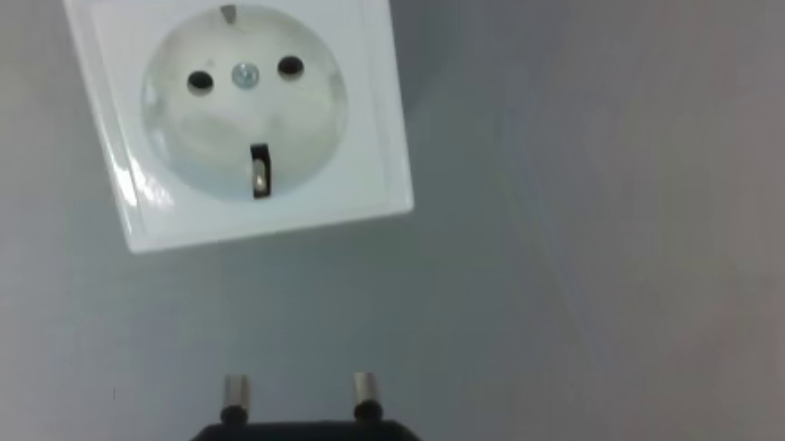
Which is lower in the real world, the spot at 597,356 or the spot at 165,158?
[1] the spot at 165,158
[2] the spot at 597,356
[2] the spot at 597,356
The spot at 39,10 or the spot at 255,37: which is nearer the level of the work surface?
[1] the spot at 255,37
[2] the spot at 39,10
[2] the spot at 39,10
